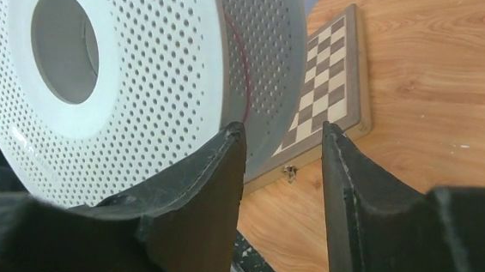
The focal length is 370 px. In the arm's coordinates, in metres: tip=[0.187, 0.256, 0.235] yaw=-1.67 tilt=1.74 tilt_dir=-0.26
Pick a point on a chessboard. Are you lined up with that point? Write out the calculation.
Chessboard: at (334, 93)
Spot straight below the gripper: (279, 131)
Error right in the picture ~ -0.115 m (as if seen from straight overhead; perspective puts the point's pixel right of the landing spot)
Error up in the picture ~ 0.307 m
Picture right, in the arm's axes = (cos(yaw), sin(yaw)) = (cos(-1.67), sin(-1.67)) = (-0.099, -0.995)
Picture up, in the arm's axes = (-sin(yaw), cos(yaw)) = (0.995, -0.099)
Move = error right * picture right + error up * picture up = -0.115 * (-0.099, -0.995) + 0.307 * (0.995, -0.099) = (0.317, 0.084) m
New position = tip + move = (0.187, 0.256) + (0.317, 0.084) = (0.504, 0.340) m
Length of the move = sqrt(0.317**2 + 0.084**2) = 0.328 m
Lined up (within 0.02 m)? 0.328 >= 0.02, so no
